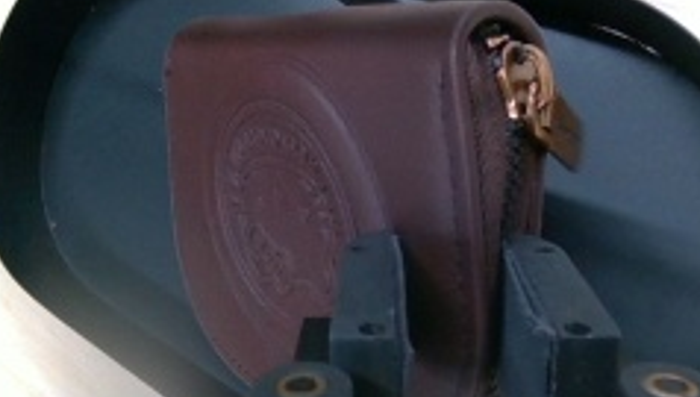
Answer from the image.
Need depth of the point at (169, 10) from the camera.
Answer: Close to 27.1 cm.
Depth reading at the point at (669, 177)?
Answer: The depth is 16.2 cm.
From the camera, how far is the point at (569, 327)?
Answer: The camera is 7.5 cm from the point at (569, 327).
